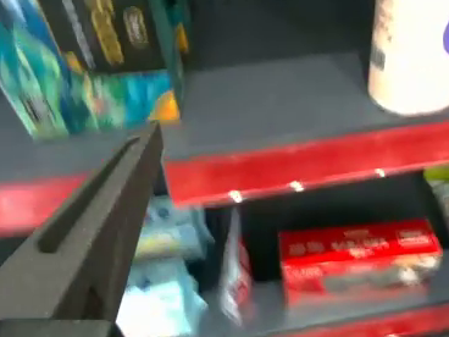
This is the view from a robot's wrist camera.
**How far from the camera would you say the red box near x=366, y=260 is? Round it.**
60 centimetres

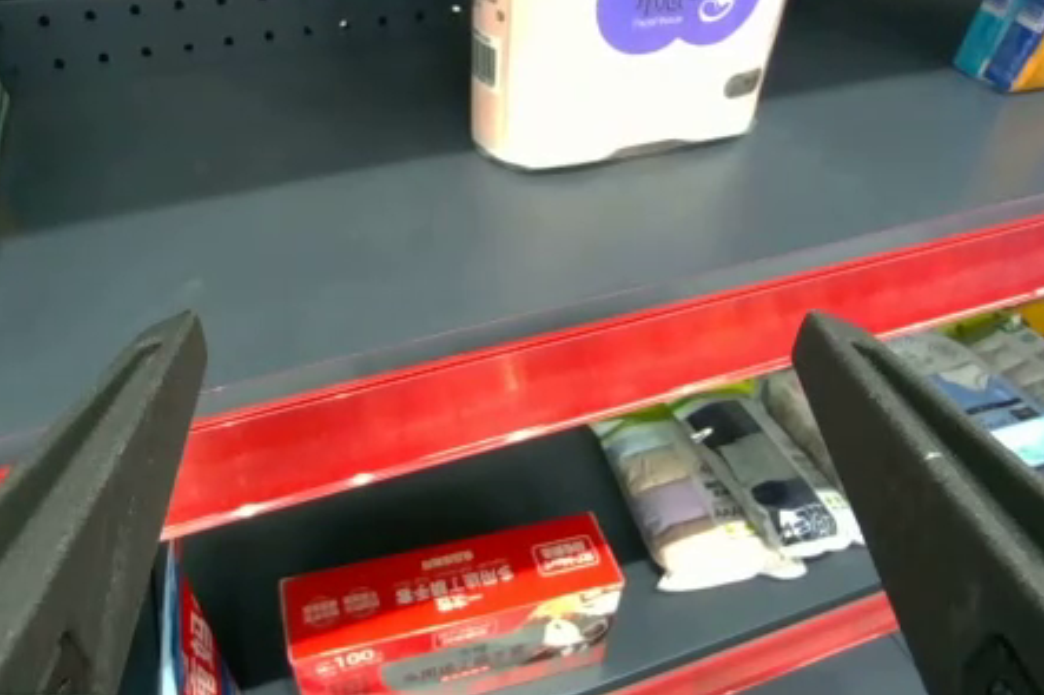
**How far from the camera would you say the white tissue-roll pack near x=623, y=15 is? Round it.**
34 centimetres

